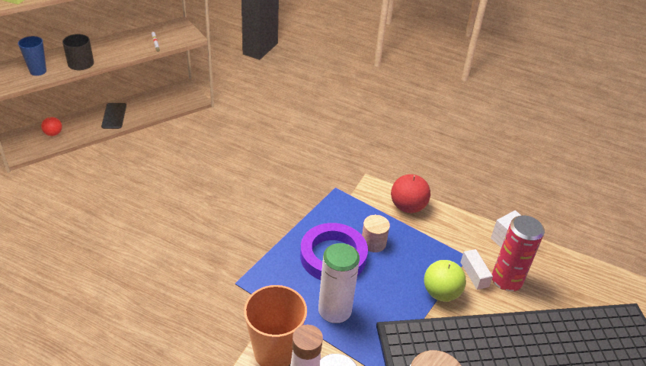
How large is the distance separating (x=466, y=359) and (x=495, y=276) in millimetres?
177

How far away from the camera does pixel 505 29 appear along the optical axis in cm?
320.9

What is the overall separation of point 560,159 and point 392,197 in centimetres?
150.5

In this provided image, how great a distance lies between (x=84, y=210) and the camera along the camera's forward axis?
7.099ft

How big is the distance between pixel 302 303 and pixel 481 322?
0.295m

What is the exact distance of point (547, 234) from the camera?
2.214m

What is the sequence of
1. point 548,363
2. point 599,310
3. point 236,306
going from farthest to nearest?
point 236,306, point 599,310, point 548,363

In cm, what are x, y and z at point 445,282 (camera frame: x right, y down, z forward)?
(19.1, 15.5, 104.5)

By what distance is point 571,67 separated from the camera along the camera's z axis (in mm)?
2992

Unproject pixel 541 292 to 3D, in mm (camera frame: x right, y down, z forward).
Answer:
(364, 182, 1115)

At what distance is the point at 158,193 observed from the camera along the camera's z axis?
2.242 metres

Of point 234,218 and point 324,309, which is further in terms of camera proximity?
point 234,218

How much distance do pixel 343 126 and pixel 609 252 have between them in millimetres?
1043

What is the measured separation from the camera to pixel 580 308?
1.074 metres

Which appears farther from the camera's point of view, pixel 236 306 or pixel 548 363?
pixel 236 306

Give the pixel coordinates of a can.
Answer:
[517,252]

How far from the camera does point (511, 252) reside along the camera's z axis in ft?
3.452

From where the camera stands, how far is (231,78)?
2.761m
